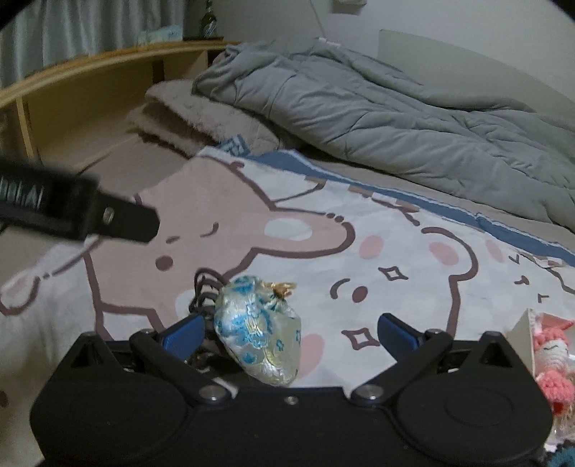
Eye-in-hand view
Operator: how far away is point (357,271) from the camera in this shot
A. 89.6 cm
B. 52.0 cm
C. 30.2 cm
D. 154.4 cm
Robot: C. 30.2 cm
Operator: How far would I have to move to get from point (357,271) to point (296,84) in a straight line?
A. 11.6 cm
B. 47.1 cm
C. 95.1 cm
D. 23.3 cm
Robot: B. 47.1 cm
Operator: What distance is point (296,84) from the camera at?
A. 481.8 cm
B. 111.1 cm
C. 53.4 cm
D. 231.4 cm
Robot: C. 53.4 cm
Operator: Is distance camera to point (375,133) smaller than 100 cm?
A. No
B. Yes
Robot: B. Yes
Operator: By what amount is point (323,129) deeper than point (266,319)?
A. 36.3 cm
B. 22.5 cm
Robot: A. 36.3 cm
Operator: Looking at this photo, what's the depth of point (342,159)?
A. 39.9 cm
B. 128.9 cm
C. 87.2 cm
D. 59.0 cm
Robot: D. 59.0 cm
